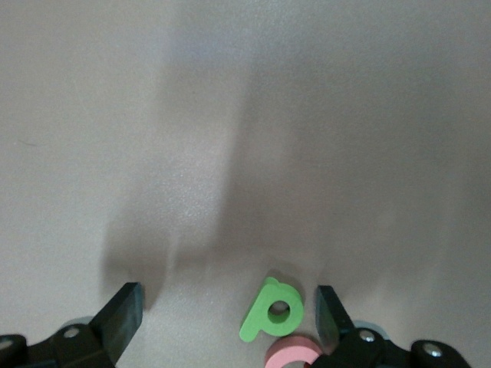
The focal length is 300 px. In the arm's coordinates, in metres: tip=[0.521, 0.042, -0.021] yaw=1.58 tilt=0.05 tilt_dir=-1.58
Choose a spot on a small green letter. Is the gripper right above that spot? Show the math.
Small green letter: at (277, 325)
Spot straight below the gripper: (229, 299)
Offset right in the image ≈ 0.025 m
Offset up in the image ≈ -0.002 m
Image right, in the arm's axes = (cos(yaw), sin(yaw)) = (cos(1.58), sin(1.58)) = (-0.009, 1.000)
Image up, in the arm's axes = (-sin(yaw), cos(yaw)) = (-1.000, -0.009)
Move = offset right · image right + offset up · image up = 0.025 · (-0.009, 1.000) + (-0.002) · (-1.000, -0.009) = (0.002, 0.025) m
Target = tip + move = (0.521, 0.042) + (0.002, 0.025) = (0.523, 0.067) m
Length of the move = √(0.002² + 0.025²) = 0.025 m
Lined up (within 0.02 m)? 0.025 ≥ 0.02, so no
